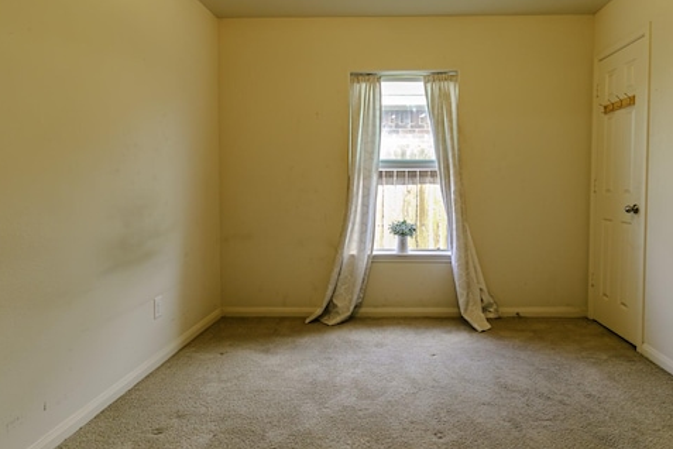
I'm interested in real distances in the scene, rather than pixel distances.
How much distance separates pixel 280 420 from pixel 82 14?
206 cm

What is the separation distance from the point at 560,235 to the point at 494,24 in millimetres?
1783

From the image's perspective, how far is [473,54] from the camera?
3076mm

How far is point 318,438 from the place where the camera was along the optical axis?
177cm

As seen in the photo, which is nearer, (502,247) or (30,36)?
(30,36)

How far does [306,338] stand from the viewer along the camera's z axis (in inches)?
117

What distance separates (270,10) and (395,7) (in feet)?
3.18

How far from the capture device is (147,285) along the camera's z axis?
2477 mm

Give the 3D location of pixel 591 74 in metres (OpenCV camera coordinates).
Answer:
(2.04, -1.20, 2.94)

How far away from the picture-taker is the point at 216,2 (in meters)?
3.01

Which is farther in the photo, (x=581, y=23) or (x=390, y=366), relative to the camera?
(x=581, y=23)

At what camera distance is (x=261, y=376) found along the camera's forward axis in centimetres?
240

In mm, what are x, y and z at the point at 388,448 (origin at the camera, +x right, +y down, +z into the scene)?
(225, 918, 1670)

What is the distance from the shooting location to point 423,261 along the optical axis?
10.8 ft

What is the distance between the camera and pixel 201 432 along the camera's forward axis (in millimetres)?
1878

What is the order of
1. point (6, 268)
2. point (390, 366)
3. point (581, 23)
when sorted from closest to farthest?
point (6, 268) → point (390, 366) → point (581, 23)

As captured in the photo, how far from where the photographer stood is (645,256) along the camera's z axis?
2.34m

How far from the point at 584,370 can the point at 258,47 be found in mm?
3275

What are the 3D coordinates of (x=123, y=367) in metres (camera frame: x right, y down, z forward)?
(-1.10, 0.75, 2.28)

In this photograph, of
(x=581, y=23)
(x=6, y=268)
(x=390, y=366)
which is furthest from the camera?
(x=581, y=23)

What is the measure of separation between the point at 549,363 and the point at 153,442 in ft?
6.99

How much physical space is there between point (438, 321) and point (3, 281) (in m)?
2.64

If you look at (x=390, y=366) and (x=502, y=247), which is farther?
(x=502, y=247)
